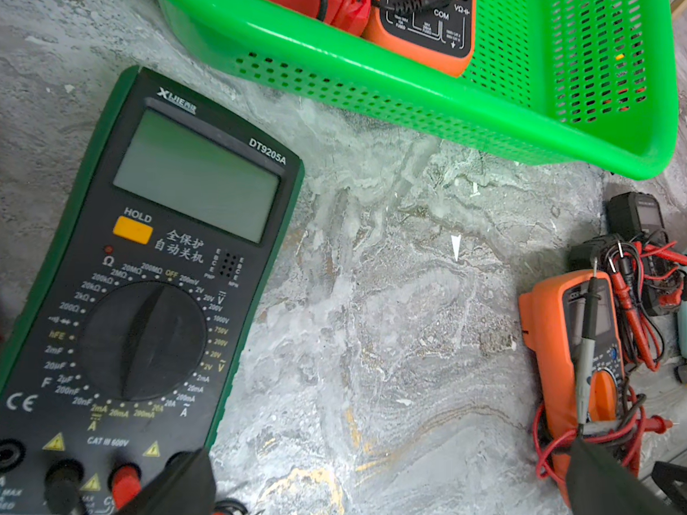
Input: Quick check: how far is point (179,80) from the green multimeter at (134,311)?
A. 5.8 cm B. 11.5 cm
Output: B
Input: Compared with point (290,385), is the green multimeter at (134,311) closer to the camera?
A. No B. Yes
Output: B
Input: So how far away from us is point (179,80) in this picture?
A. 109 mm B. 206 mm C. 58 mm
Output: B
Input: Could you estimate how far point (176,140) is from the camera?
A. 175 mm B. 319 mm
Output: A
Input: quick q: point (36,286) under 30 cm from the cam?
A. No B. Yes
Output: B
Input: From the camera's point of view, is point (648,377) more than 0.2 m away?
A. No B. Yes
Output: B
